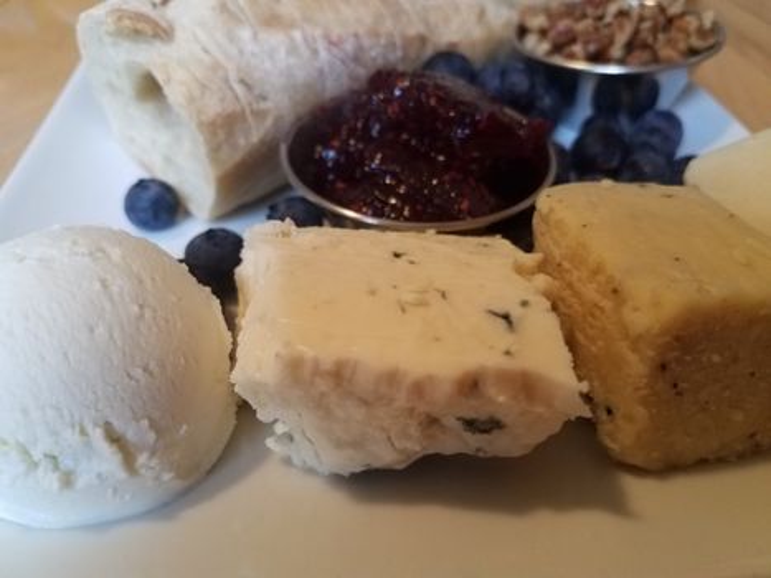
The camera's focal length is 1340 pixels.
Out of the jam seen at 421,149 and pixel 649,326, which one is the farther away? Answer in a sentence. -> Of the jam seen at 421,149 and pixel 649,326, the one farther from the camera is the jam seen at 421,149.
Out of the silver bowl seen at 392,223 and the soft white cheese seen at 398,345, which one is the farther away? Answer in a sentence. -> Of the silver bowl seen at 392,223 and the soft white cheese seen at 398,345, the one farther from the camera is the silver bowl.
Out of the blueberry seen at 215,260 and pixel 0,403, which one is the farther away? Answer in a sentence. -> Of the blueberry seen at 215,260 and pixel 0,403, the one farther from the camera is the blueberry seen at 215,260.
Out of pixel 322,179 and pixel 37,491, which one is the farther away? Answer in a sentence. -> Of pixel 322,179 and pixel 37,491, the one farther from the camera is pixel 322,179.
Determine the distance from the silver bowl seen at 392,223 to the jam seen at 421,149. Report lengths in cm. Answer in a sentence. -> The silver bowl seen at 392,223 and the jam seen at 421,149 are 2.1 cm apart.
